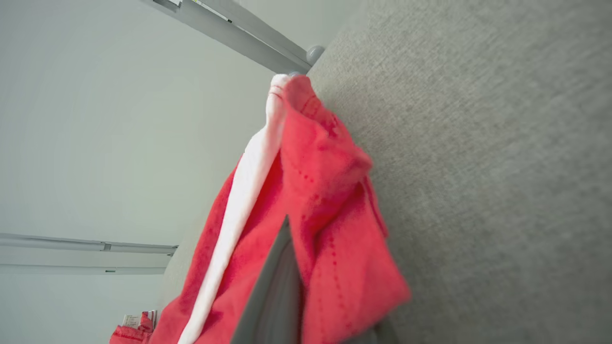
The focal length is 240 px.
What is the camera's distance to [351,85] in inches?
6.27

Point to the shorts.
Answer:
(330,200)

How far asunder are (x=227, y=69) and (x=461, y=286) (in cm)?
52.2

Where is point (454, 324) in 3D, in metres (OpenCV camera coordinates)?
(0.052, 0.054, 0.080)

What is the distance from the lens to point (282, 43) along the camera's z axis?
461 millimetres

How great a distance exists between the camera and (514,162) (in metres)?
0.08

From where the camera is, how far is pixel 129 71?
448 mm

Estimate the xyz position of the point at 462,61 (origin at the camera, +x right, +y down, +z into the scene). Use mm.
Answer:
(69, -48, 102)

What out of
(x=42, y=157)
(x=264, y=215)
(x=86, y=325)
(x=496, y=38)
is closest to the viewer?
(x=496, y=38)

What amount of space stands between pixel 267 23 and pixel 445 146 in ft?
1.43

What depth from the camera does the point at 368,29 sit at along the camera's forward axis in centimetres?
16.4

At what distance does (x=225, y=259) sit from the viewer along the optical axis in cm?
15.2

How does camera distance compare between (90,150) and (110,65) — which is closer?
(110,65)

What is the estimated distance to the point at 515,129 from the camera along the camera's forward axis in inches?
3.18

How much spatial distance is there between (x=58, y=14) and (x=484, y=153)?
586 mm

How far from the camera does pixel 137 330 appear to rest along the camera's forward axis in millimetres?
385

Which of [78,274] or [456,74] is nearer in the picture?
[456,74]

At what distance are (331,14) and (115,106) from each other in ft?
1.61
